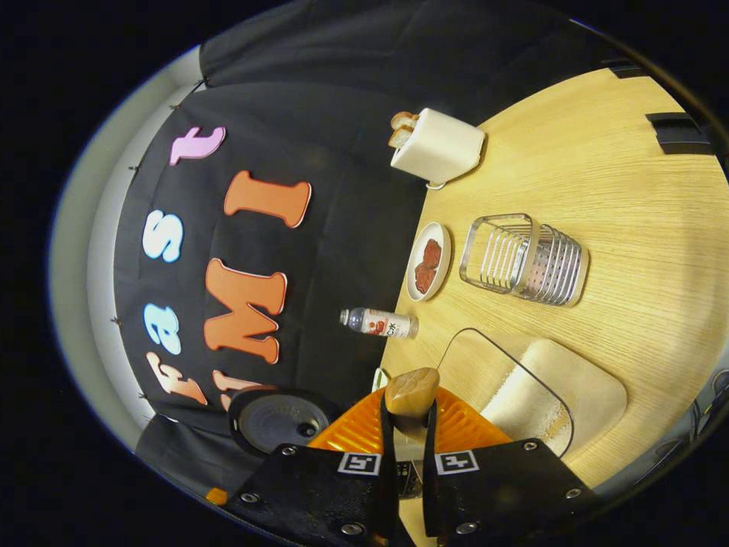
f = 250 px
Query: Is it the wooden spoon located at <411, 393> or the small bottle located at <379, 323> that's farther from the camera?
Result: small bottle
Query: Of the spot at <497, 178> and the spot at <240, 229>, which has the smaller depth?
Result: spot at <497, 178>
Query: How much more distant from the viewpoint is the spot at <416, 281> than the spot at <534, 170>? (in inches) Roughly is fine.
Result: 14
Query: How far do you reckon the wooden spoon located at <411, 393> is from the small bottle located at <379, 323>? (in inches) Roughly is fine.
Result: 17
Query: how far apart the white toaster located at <437, 145> and the spot at <497, 178>
(in inches) Roughly is fine.
Result: 5
Query: Work out how far the white toaster located at <437, 145> is from the camera's viewpoint. (in inches) Roughly is fine.
Result: 15
